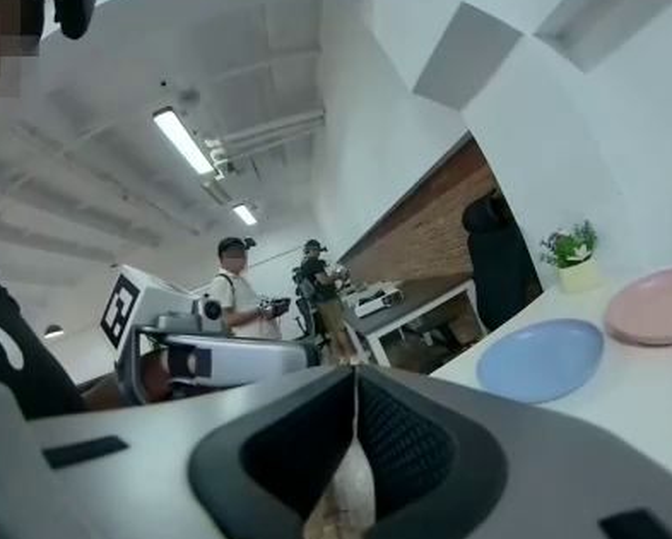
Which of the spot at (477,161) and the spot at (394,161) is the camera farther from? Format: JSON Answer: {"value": "spot at (394,161)"}
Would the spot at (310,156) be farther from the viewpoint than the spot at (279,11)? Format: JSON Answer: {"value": true}
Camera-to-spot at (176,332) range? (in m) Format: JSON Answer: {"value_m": 0.18}
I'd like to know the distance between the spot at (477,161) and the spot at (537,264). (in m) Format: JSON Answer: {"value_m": 0.60}
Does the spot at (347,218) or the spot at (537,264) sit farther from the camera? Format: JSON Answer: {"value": "spot at (347,218)"}
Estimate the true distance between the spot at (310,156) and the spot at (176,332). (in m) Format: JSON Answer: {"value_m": 4.18}
